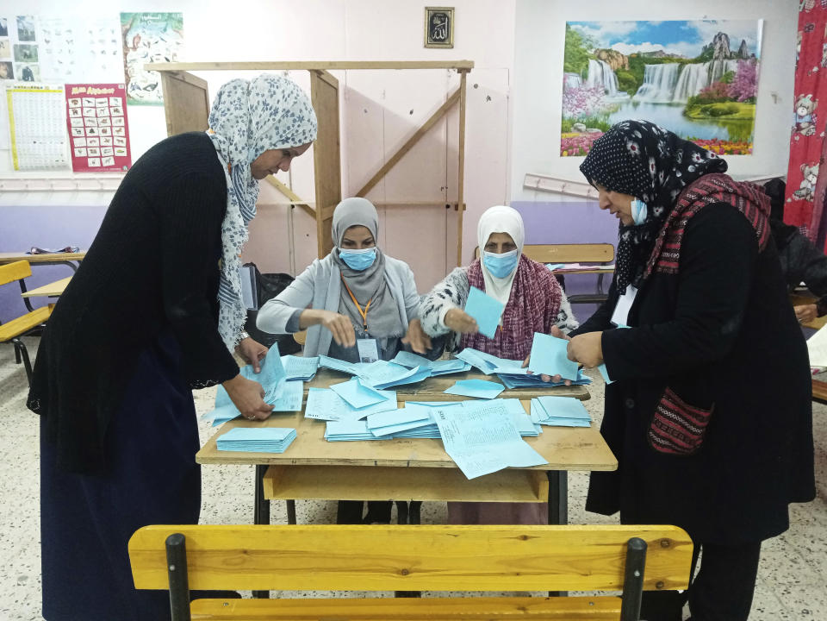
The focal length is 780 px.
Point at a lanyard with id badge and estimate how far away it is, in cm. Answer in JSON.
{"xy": [366, 342], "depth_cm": 254.7}
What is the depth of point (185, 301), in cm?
168.4
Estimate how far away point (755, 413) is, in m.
1.756
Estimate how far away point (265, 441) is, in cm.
184.3
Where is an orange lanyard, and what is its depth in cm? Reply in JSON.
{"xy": [357, 304], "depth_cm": 272.5}
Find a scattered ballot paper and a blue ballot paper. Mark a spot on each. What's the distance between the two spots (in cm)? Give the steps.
Scattered ballot paper: pixel (483, 439), depth ≈ 187.7 cm
Blue ballot paper: pixel (257, 439), depth ≈ 184.3 cm
Offset across the image ≈ 53.5 cm
Depth offset = 187.7 − 184.3 = 3.4 cm
Straight-line distance = √(offset across the image² + depth offset²) = √(53.5² + 3.4²) = 53.6 cm
